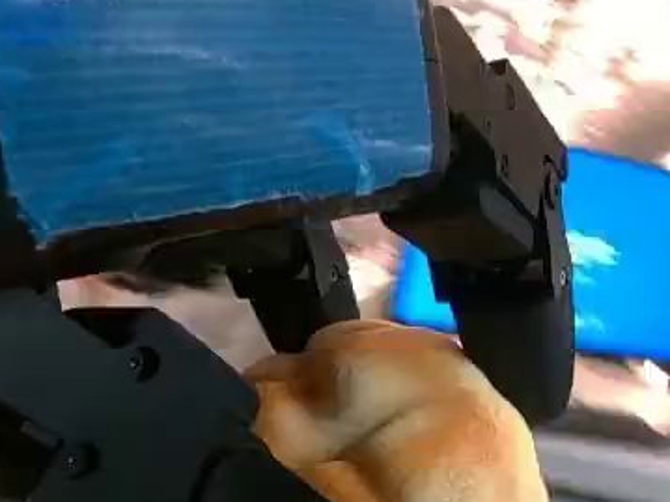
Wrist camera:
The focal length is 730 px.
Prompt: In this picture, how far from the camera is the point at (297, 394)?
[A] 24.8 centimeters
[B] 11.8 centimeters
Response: B

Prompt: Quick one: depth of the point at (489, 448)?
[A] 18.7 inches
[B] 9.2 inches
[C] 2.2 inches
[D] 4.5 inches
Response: D

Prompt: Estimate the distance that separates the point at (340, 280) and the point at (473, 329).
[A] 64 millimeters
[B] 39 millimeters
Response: B

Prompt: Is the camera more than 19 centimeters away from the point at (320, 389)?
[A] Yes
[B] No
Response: B

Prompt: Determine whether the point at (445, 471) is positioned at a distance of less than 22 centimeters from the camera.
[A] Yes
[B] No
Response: A

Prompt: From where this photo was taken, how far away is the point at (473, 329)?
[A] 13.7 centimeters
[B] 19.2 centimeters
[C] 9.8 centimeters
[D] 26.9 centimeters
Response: A

